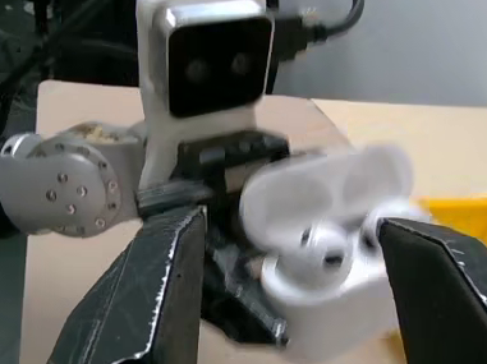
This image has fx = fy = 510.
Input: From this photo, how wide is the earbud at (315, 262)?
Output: Around 18 millimeters across.
